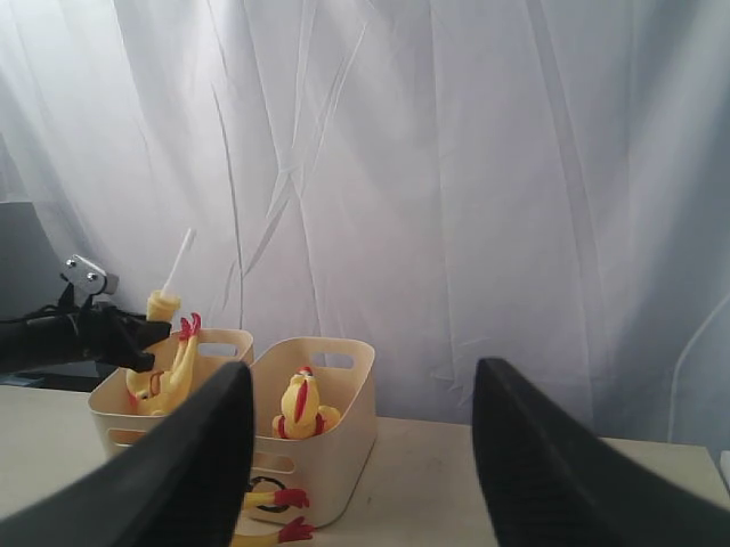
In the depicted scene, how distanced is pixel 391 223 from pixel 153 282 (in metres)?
0.542

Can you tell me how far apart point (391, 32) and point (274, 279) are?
1.580 ft

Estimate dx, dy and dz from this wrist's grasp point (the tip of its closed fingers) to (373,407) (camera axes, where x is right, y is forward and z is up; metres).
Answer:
(0.016, 0.727, -0.207)

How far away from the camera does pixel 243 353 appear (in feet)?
2.889

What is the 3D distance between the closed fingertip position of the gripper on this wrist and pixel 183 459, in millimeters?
48

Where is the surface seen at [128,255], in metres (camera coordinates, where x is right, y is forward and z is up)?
(-0.485, 1.166, -0.014)

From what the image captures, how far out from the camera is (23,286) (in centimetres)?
136.0

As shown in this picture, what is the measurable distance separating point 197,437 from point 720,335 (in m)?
0.965

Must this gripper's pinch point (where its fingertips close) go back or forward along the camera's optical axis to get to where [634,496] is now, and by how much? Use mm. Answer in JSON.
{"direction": "back", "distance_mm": 51}

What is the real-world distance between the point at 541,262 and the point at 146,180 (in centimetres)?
72.8

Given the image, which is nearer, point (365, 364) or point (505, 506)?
point (505, 506)

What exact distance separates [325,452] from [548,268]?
45.6 cm

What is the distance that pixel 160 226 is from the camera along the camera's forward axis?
1095 mm

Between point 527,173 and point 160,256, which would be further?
point 160,256

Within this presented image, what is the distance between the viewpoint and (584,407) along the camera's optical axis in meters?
0.963

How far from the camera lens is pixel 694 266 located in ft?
2.742

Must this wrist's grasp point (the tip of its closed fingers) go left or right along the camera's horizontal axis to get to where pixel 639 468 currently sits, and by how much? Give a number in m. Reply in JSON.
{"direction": "right", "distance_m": 0.038}

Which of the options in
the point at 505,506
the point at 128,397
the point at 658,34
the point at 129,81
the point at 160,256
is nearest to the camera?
the point at 505,506

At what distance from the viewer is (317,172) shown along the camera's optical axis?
0.945 metres

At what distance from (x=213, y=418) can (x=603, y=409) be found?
996 mm

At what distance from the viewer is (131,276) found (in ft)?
3.898

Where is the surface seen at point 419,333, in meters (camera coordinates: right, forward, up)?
(0.100, 1.003, -0.151)

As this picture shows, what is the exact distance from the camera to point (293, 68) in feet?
2.955

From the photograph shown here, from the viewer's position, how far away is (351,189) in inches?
36.99

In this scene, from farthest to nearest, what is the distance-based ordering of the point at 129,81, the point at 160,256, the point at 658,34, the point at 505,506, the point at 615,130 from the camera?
the point at 160,256
the point at 129,81
the point at 615,130
the point at 658,34
the point at 505,506

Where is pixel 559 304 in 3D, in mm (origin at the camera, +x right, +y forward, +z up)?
(318, 914, -91)

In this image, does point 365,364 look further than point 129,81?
No
